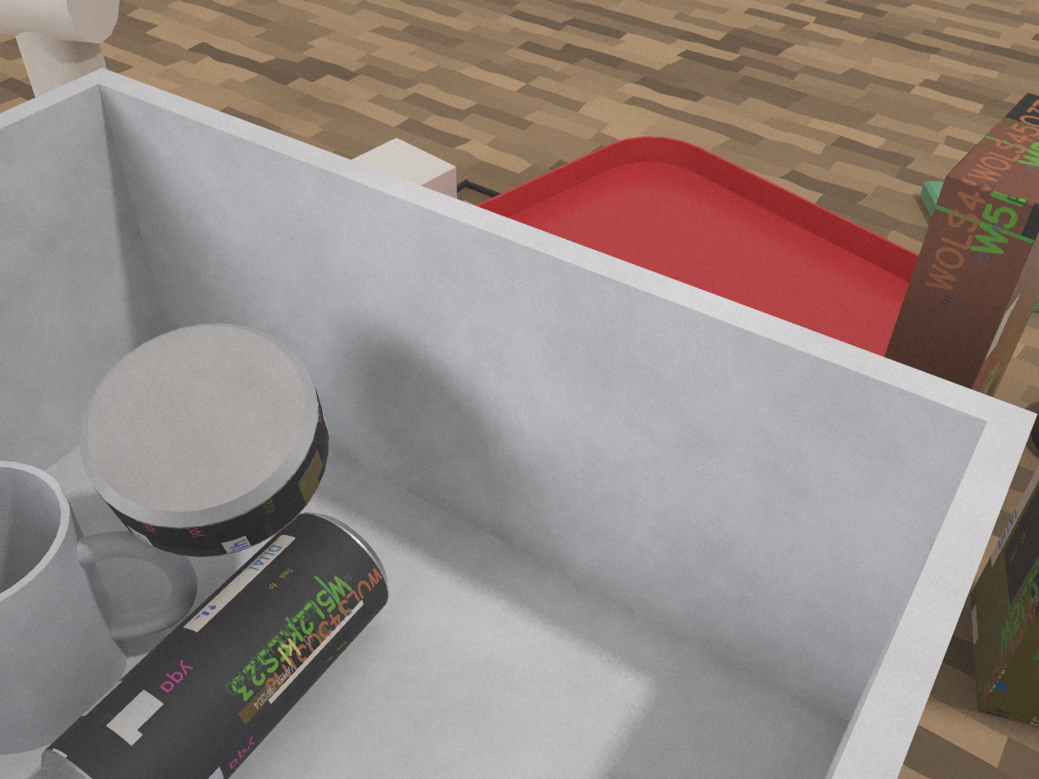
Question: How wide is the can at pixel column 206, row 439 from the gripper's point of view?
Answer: 8.2 cm.

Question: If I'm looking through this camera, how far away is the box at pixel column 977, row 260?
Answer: 39.1 cm.

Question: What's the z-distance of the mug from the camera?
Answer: 36.2 cm.

